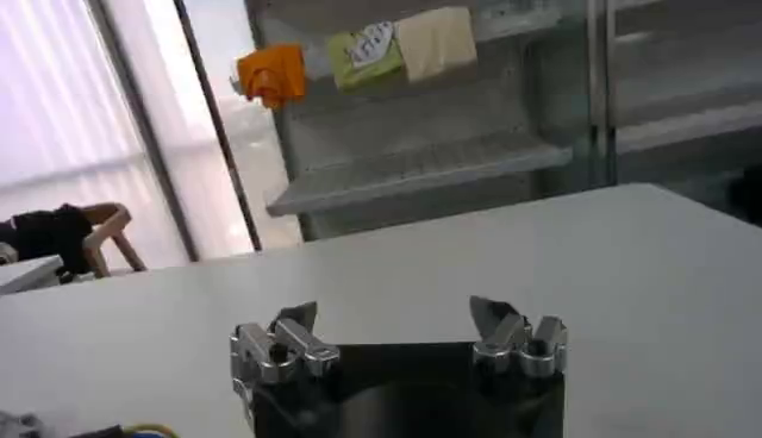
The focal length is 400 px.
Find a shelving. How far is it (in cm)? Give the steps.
Location: (501, 154)
Endpoints: (281, 195), (551, 145)
Size in the image = √((551 − 281)² + (195 − 145)²) = 275 px
Actual size ≈ 85.7 cm
Distance = focal length × actual size / size in the image = 400 × 85.7 / 275 = 124.7 cm
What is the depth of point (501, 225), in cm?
55.2
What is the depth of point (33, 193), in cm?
194.4
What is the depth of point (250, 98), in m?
1.11
